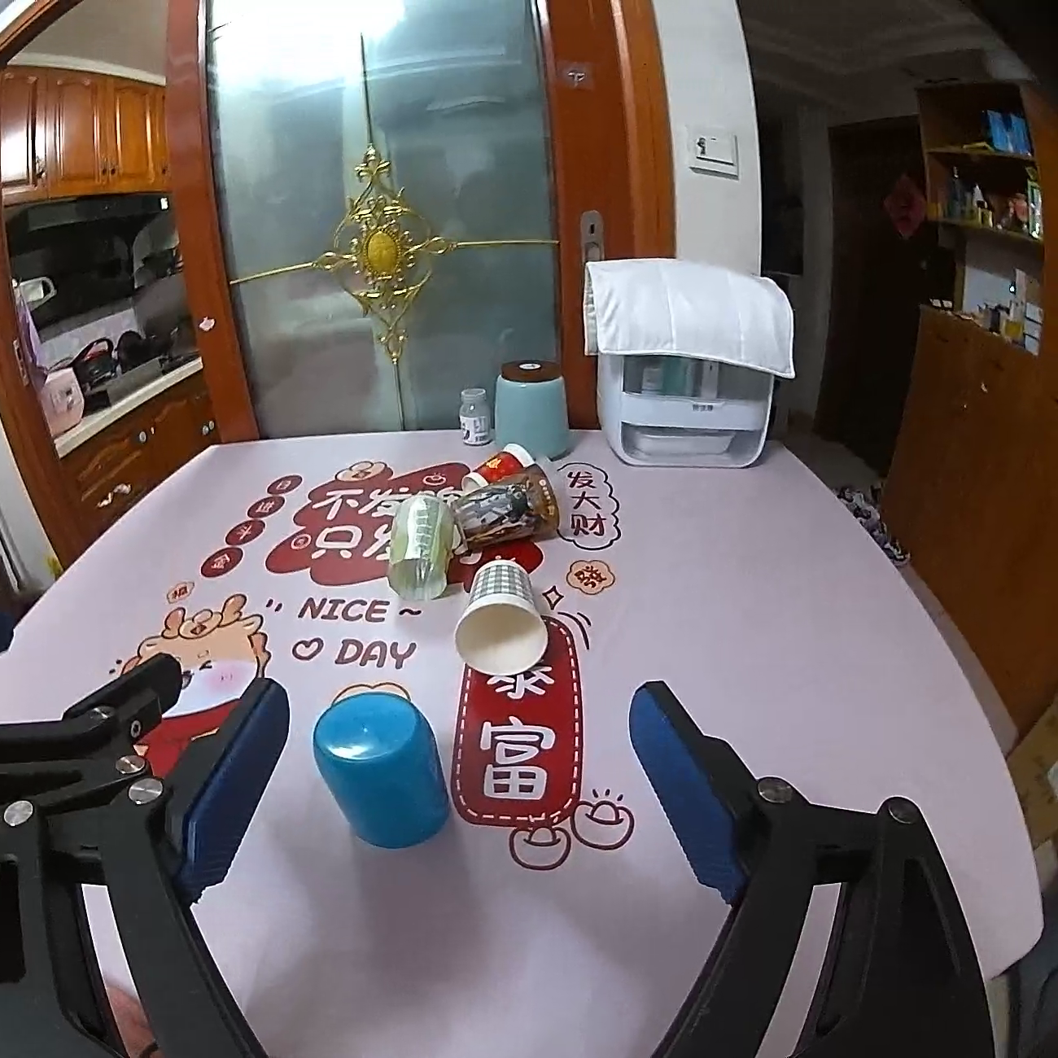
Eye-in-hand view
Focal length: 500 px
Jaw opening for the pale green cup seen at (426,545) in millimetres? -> 62 mm
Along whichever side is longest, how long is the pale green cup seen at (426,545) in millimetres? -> 114 mm
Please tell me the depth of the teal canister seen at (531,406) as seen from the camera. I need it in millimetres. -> 682 mm
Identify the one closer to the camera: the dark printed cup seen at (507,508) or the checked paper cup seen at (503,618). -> the checked paper cup
